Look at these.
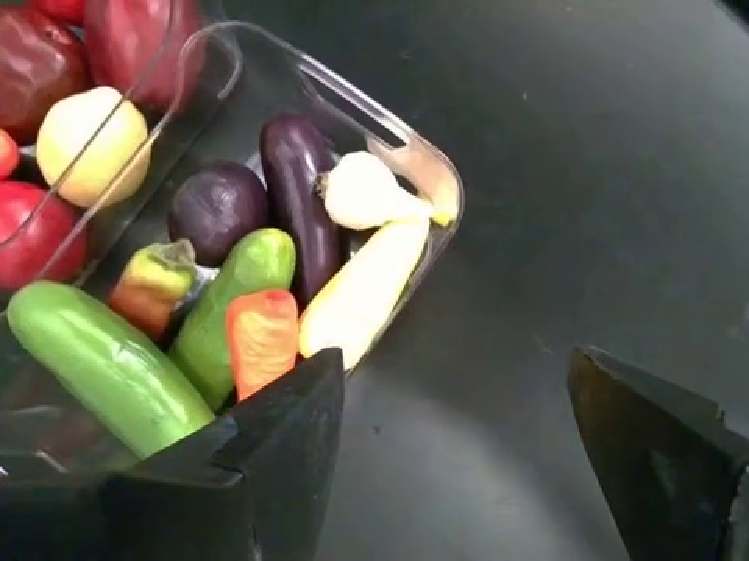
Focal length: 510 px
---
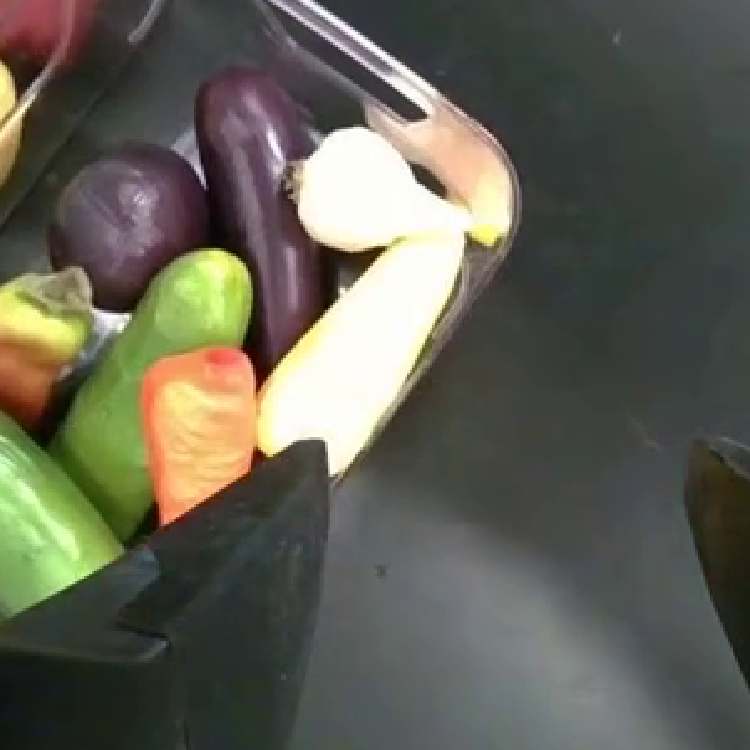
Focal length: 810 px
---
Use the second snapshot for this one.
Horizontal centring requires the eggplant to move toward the right.
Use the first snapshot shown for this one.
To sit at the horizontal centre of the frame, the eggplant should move right.
